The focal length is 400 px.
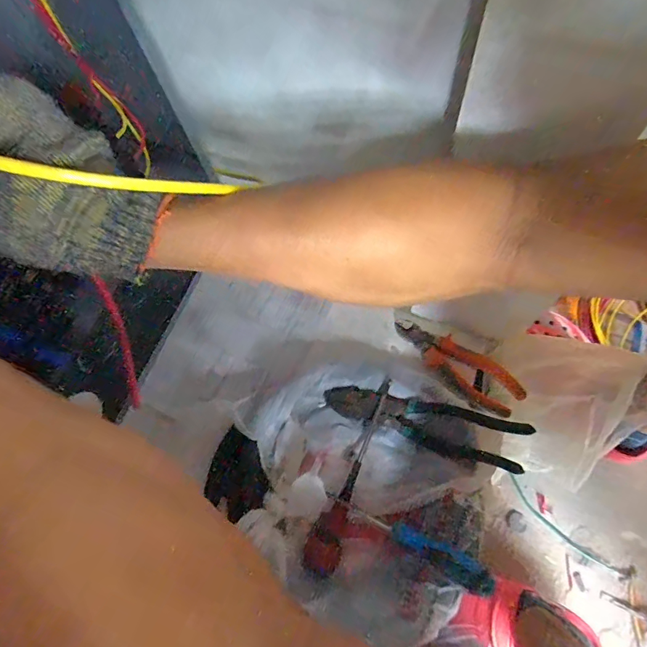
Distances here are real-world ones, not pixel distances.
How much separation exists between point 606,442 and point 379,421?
0.319 meters

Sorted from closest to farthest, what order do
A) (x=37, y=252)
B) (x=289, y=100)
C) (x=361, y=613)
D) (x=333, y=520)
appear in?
(x=37, y=252)
(x=289, y=100)
(x=361, y=613)
(x=333, y=520)

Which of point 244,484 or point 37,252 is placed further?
point 244,484

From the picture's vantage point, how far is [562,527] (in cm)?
58.7

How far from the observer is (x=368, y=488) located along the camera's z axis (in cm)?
47.8

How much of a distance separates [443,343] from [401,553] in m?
0.260

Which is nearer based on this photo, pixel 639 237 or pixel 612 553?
pixel 639 237

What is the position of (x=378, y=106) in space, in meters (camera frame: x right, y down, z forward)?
(0.047, -0.187, 0.349)

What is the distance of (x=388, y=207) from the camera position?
0.224 m

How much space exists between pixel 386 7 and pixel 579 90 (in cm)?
13.9

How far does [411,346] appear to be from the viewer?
55.2cm

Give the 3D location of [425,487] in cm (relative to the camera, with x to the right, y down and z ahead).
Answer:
(11.9, 19.0, 47.0)

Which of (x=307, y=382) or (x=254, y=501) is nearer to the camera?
(x=254, y=501)

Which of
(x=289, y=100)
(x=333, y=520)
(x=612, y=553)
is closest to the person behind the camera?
(x=289, y=100)

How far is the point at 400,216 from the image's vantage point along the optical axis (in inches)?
8.97

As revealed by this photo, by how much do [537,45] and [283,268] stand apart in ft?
0.628

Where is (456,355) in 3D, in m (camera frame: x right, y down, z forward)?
(0.178, 0.043, 0.542)

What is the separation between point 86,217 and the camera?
200mm

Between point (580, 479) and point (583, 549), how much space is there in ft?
0.313

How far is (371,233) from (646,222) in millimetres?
165

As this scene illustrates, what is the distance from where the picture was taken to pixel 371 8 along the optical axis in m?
0.282

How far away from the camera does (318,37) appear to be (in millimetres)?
314

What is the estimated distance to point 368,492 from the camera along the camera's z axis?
0.477 meters
